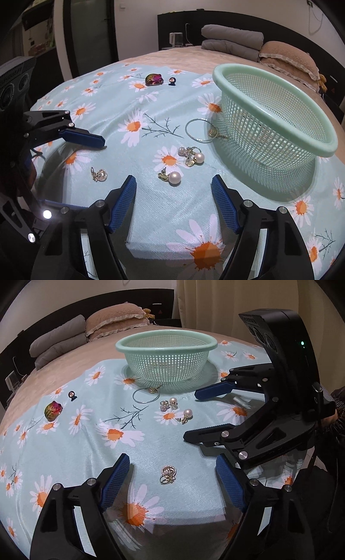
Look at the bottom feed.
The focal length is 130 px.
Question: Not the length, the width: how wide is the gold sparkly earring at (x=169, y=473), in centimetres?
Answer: approximately 1.3 cm

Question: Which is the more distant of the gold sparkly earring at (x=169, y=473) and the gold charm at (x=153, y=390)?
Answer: the gold charm

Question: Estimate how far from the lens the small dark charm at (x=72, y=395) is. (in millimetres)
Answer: approximately 214 mm

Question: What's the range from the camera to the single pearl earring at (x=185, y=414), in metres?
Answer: approximately 0.176 m

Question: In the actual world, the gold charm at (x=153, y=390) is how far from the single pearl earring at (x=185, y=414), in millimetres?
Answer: approximately 85 mm

